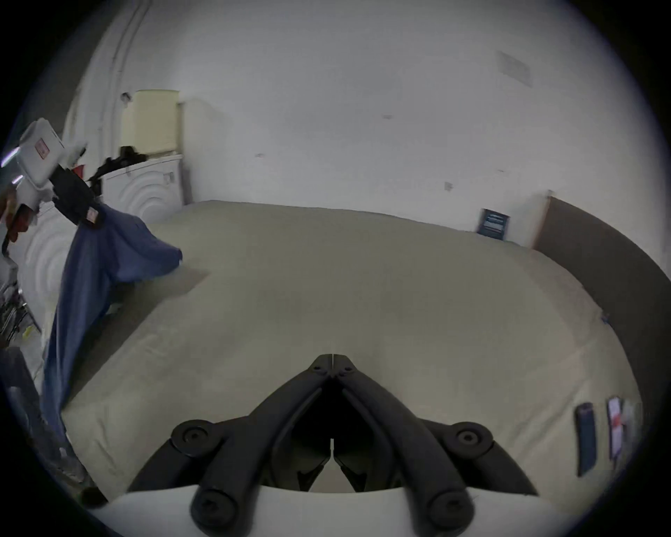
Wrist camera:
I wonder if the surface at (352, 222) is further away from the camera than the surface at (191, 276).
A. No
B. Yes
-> B
